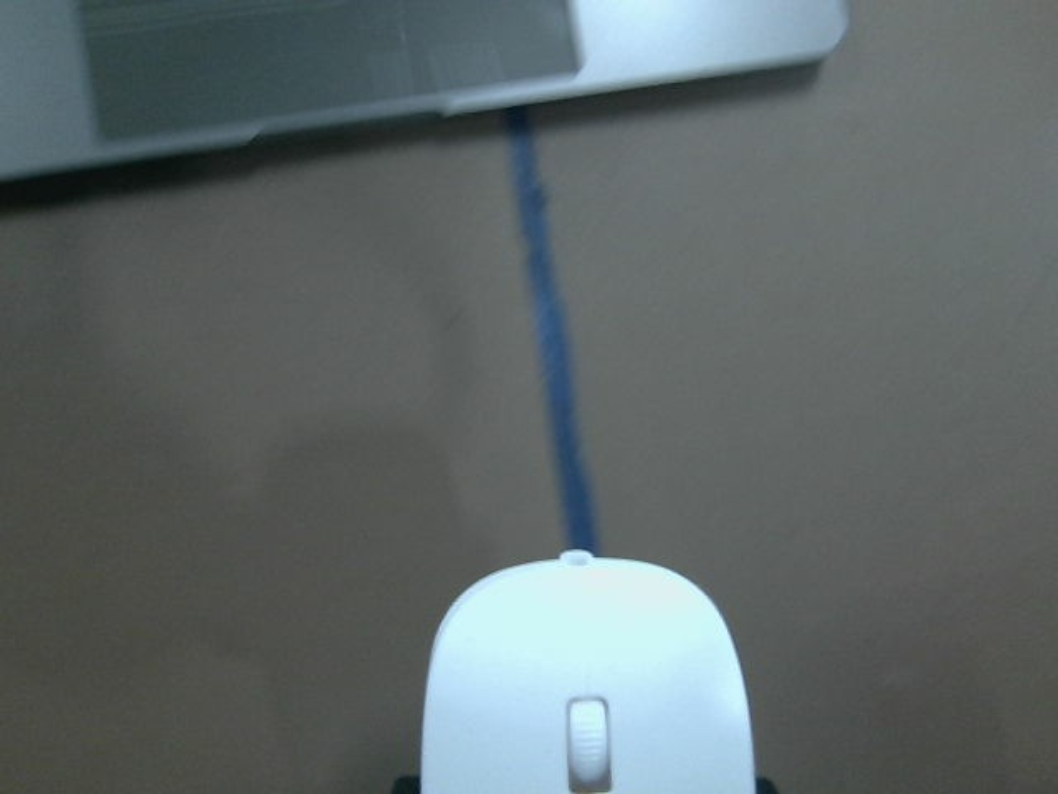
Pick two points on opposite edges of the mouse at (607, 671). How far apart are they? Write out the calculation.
True size ≈ 5.4 cm
Edges: (428, 671), (741, 671)
Size in the image = 741 − 428 = 313 px
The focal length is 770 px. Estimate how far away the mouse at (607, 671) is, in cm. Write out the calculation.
Distance = focal length × true size ÷ size in the image = 770 × 5.4 ÷ 313 = 13.3 cm
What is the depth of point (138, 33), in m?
0.22
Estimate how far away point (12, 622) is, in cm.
21.3
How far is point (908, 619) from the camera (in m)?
0.24
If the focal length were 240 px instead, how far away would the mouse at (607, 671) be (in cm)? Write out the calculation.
Distance = focal length × true size ÷ size in the image = 240 × 5.4 ÷ 313 = 4.1 cm
